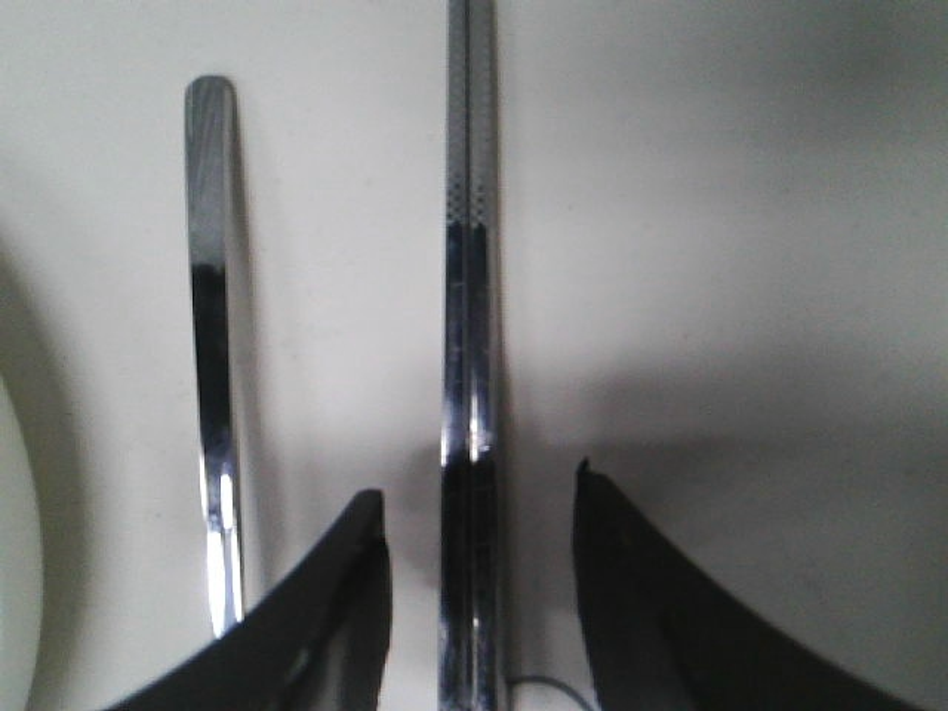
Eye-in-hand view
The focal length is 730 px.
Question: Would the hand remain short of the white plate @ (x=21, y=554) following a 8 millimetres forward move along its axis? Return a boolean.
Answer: true

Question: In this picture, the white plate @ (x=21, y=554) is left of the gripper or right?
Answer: It's left for the white plate @ (x=21, y=554).

